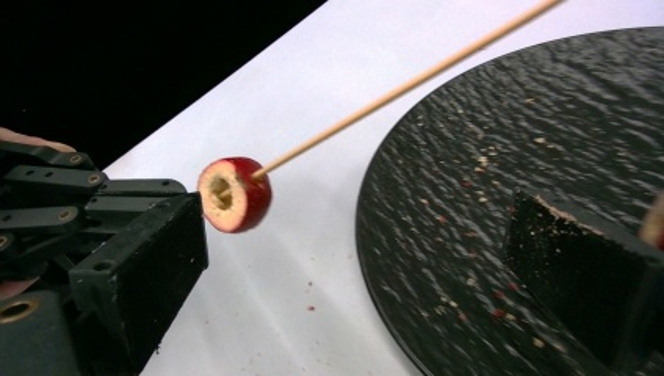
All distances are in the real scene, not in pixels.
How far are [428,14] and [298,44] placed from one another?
0.17m

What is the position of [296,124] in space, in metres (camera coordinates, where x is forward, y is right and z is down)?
(0.308, -0.031, -0.058)

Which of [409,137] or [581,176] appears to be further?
[409,137]

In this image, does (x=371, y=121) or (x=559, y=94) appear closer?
(x=559, y=94)

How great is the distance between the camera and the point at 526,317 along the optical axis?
128 millimetres

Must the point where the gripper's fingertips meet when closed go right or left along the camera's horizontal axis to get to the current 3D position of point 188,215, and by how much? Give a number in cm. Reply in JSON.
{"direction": "left", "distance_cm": 4.5}

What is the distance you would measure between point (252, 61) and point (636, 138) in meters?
0.42

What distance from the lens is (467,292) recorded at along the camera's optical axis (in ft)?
0.47

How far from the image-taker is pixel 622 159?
0.497 ft

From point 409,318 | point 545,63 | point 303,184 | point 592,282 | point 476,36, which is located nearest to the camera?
point 592,282

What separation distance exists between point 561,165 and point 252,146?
0.24 meters

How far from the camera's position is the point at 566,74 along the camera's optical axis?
0.611 feet

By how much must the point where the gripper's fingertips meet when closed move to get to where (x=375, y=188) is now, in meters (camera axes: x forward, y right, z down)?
(0.076, 0.016, -0.008)

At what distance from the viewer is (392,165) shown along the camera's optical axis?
196mm

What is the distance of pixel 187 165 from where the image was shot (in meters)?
0.35

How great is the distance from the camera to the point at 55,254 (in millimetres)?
156

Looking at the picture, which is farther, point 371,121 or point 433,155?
point 371,121

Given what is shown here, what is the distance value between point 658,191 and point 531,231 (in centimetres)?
9.9

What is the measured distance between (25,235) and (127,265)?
13.5 centimetres

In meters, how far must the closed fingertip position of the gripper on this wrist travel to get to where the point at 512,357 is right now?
0.08

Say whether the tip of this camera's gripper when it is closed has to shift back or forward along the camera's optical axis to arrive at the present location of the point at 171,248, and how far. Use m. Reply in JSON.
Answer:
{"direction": "back", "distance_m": 0.036}

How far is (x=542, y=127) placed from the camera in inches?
7.03

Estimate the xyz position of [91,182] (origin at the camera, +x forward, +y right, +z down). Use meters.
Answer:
(0.163, -0.116, -0.003)

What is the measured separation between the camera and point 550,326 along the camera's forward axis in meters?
0.12

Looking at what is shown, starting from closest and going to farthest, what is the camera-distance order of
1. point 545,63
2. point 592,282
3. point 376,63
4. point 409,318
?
1. point 592,282
2. point 409,318
3. point 545,63
4. point 376,63

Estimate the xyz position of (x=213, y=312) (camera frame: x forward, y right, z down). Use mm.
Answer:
(211, -73, 77)

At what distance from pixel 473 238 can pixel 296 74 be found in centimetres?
28.3
